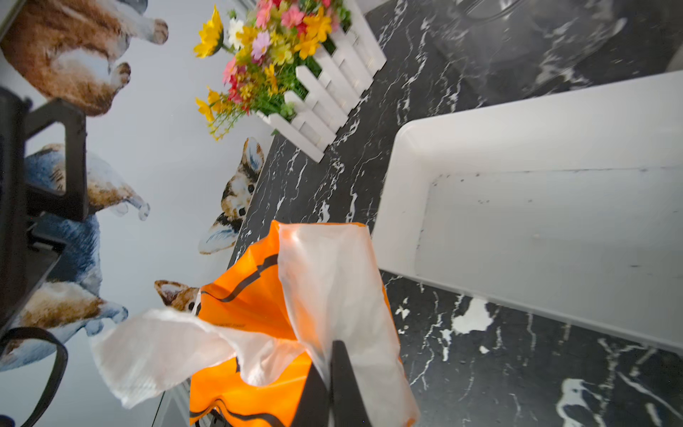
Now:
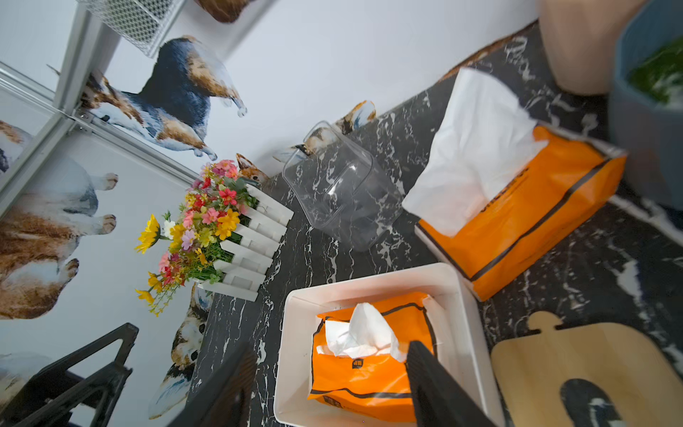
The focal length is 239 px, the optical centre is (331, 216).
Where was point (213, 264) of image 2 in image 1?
[284, 94]
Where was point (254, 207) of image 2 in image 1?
[344, 29]
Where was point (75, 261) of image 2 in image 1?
[126, 65]
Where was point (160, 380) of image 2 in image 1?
[211, 224]
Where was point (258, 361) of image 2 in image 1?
[319, 221]
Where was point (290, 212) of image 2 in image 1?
[382, 59]
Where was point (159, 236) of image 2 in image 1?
[222, 43]
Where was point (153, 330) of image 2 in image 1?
[206, 173]
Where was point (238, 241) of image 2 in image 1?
[316, 74]
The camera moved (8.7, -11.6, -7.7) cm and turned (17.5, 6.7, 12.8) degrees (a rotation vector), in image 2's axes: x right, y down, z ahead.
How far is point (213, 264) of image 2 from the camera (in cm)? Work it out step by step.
Same point in image 1: (284, 94)
Lens distortion: small, but non-square pixels can throw off triangulation
Estimated depth ≈ 45.0 cm
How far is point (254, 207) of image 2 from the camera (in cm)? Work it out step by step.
Same point in image 1: (344, 29)
Lens distortion: small, but non-square pixels can throw off triangulation
Estimated depth ≈ 50.0 cm
